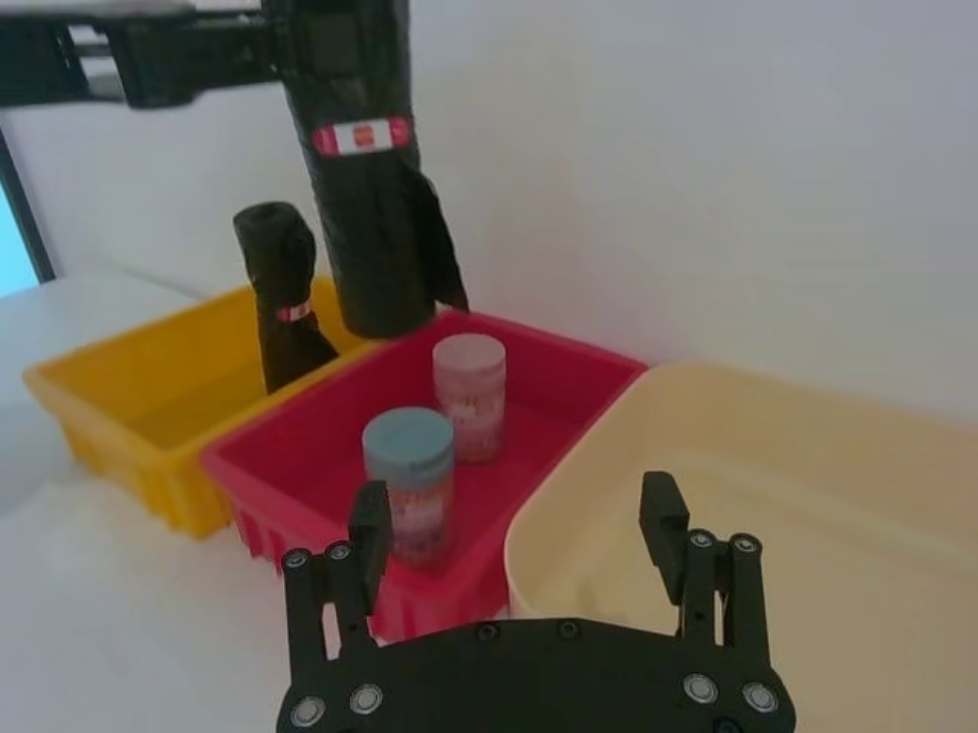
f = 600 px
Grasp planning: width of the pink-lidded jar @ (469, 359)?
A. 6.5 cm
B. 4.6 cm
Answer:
B.
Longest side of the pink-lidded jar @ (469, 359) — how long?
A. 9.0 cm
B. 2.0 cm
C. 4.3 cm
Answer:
A.
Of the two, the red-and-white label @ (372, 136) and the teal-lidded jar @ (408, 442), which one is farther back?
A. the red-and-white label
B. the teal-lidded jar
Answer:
B.
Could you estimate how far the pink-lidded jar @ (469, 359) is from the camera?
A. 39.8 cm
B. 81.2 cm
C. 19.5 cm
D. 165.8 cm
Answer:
A.
